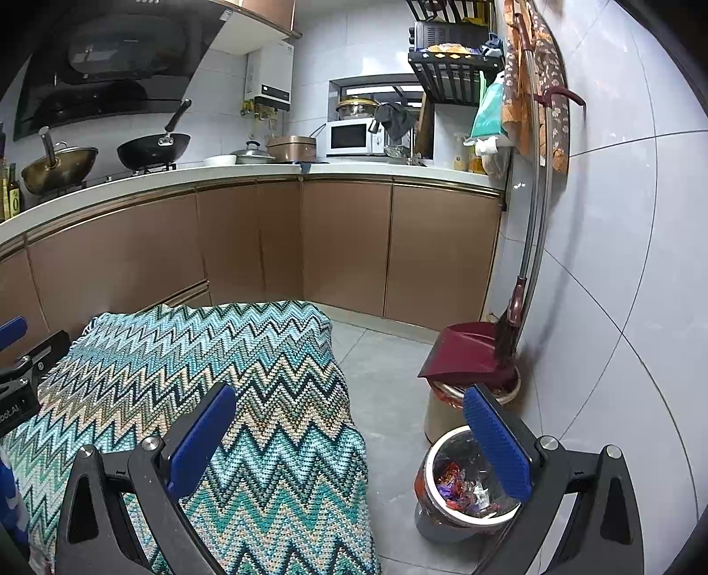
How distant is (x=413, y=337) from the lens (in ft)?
4.236

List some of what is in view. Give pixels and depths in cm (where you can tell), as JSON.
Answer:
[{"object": "taller bin", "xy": [436, 420], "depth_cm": 71.7}, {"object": "maroon dustpan", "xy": [460, 356], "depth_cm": 70.5}, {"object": "trash", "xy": [463, 489], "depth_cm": 47.0}, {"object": "broom", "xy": [509, 336], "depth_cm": 52.9}, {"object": "small metal bin", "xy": [425, 518]}]

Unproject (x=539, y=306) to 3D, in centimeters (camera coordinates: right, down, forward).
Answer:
(58.4, -0.5, 69.1)

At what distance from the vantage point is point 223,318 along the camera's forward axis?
1.721 ft

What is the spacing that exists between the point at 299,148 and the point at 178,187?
0.998 m

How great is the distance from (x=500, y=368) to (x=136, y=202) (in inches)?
40.72

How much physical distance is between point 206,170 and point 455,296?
3.539 feet

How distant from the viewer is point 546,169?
42.1cm

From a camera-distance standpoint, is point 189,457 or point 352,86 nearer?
point 189,457

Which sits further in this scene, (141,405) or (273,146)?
(273,146)

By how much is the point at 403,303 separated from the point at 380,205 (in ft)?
1.481

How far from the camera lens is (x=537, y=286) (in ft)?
2.431

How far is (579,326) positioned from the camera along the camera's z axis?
404mm

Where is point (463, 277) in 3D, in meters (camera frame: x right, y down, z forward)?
(0.480, -0.130, 1.069)

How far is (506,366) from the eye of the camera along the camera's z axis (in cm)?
57.6

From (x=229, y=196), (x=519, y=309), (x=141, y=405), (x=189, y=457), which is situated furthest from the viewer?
(x=229, y=196)

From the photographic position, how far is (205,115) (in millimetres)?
1071

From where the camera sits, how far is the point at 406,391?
1.000 m
